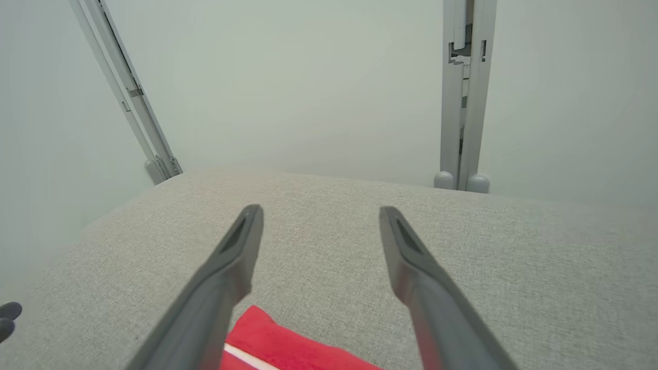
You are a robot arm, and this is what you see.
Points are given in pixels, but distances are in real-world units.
- direct distance the point at column 600, row 324–the point at column 559, row 152: 18 inches
- viewer distance to the point at column 595, row 234: 11 inches
- direct distance the point at column 156, row 311–the point at column 595, row 234: 17 inches
- distance between the point at column 581, row 350 and the point at column 540, row 183: 19 inches
- the point at column 389, row 126 distance from viewpoint: 27 inches
